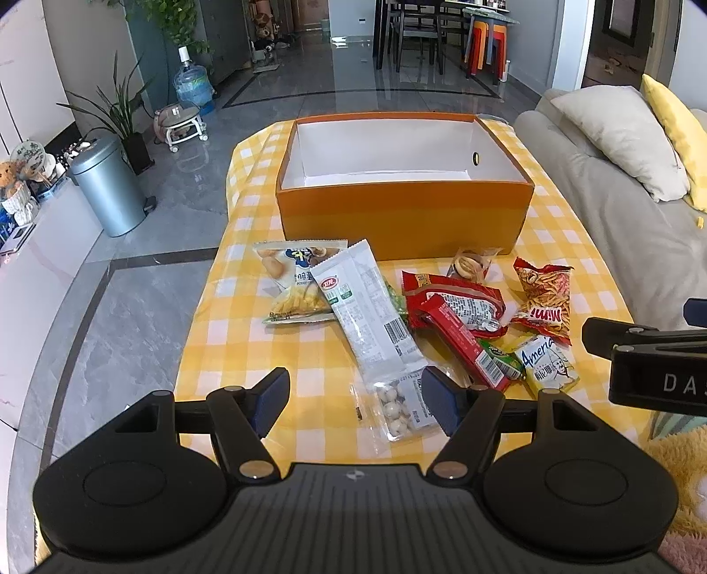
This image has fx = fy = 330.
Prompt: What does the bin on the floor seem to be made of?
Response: Shiny metal

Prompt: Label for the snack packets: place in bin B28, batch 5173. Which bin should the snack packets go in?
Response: The snack packets should go in bin B28.

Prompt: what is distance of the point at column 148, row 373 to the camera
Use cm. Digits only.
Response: 77.0

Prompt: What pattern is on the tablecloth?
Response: The tablecloth has a yellow and white checked pattern.

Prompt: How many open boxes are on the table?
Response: There is one open box on the table.

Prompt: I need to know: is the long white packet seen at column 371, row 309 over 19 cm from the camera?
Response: yes

